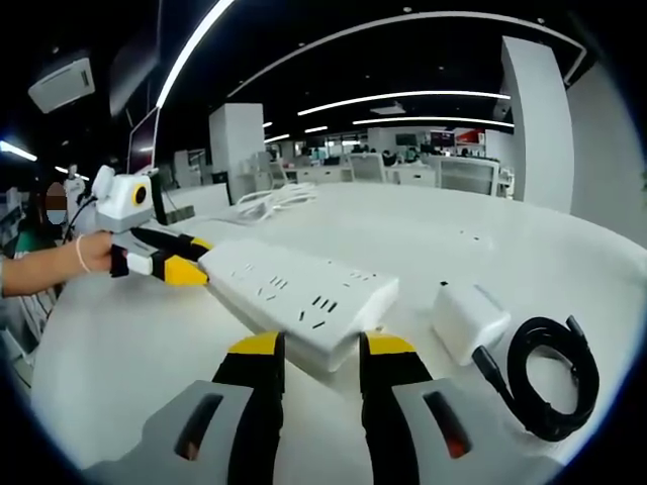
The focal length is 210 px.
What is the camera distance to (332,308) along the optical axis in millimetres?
130

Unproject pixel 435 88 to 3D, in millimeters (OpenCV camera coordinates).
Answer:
(2288, -3097, 3035)

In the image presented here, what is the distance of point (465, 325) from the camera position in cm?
9.2

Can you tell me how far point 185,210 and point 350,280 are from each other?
6.772 feet

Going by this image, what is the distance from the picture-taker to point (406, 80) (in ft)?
9.965

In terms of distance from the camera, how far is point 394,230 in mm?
327

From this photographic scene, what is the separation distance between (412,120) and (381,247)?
5.324 metres

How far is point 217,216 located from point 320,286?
0.477m

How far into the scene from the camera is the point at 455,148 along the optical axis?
385.0 cm

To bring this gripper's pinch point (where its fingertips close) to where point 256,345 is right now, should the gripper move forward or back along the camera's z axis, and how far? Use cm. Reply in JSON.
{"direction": "back", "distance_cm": 3.6}

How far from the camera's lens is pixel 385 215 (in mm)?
414

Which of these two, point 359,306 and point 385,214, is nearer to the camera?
point 359,306

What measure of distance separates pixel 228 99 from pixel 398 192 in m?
4.793

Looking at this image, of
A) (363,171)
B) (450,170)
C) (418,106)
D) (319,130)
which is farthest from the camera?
(319,130)

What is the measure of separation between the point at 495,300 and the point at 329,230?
0.278 m

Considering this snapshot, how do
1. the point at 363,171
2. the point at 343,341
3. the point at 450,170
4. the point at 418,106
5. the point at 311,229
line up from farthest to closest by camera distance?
the point at 418,106 > the point at 363,171 > the point at 450,170 > the point at 311,229 > the point at 343,341

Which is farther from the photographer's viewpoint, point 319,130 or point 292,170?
point 319,130

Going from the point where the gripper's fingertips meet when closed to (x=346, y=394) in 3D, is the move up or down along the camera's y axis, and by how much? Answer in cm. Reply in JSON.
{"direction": "down", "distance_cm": 3.4}

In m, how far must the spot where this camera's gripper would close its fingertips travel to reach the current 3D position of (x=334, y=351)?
0.022

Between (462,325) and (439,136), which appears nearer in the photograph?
(462,325)

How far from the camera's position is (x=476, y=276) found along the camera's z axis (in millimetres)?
183

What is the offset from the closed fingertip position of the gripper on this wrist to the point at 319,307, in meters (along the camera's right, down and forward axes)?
(-0.013, -0.013, 0.005)

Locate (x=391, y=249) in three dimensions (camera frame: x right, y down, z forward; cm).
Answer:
(9.1, 1.0, 26.8)

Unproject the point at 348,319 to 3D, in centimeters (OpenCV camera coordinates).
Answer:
(1.6, 4.7, 12.0)

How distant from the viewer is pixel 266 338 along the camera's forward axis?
0.098 metres

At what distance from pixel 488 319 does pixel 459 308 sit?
0.021m

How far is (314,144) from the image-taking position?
4988mm
